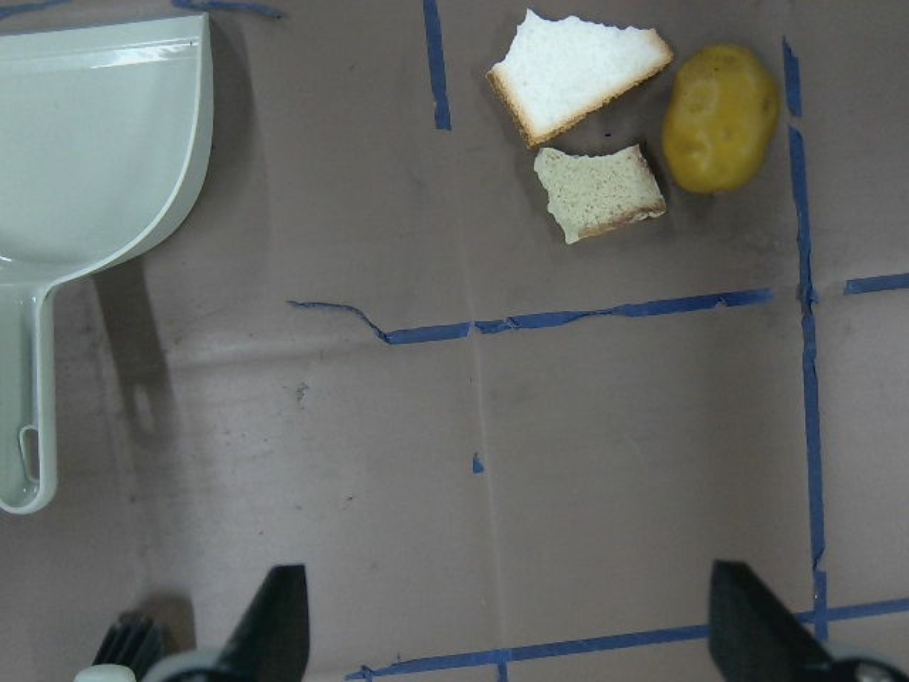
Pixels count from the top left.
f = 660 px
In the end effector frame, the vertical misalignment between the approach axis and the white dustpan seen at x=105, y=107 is 18 centimeters up.
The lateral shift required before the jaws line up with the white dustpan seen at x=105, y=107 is 24 centimeters left.
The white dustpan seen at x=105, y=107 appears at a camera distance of 43 centimeters.
